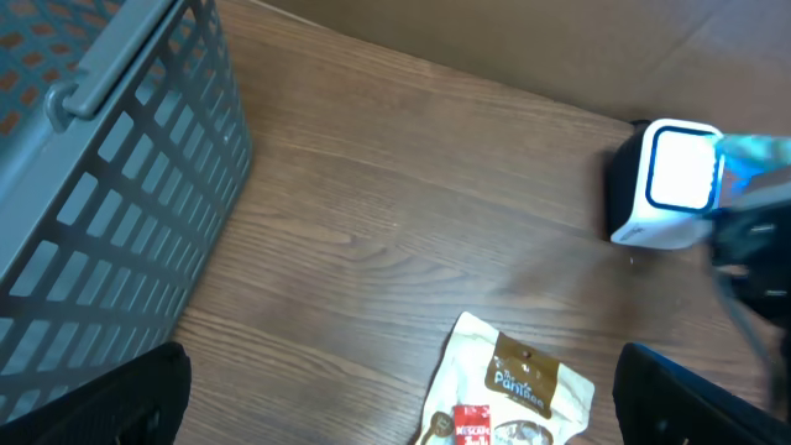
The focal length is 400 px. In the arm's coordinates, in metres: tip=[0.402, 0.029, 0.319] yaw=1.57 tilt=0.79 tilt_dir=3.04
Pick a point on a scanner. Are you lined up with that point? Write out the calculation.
Scanner: pixel (669, 186)
Where the gripper would land if it went straight down: (362, 361)
Error right in the picture ≈ 0.302 m
Error up in the picture ≈ 0.170 m
Picture right, in the arm's axes = (cos(yaw), sin(yaw)) = (cos(1.57), sin(1.57)) = (0.001, 1.000)
Picture up, in the arm's axes = (-sin(yaw), cos(yaw)) = (-1.000, 0.001)
Move = error right · picture right + error up · picture up = 0.302 · (0.001, 1.000) + 0.170 · (-1.000, 0.001) = (-0.170, 0.302) m
Goal = tip + move = (0.402, 0.029) + (-0.170, 0.302) = (0.232, 0.331) m
Distance to move = √((-0.170)² + 0.302²) = 0.347 m
Lined up (within 0.02 m)? 0.347 ≥ 0.02, so no
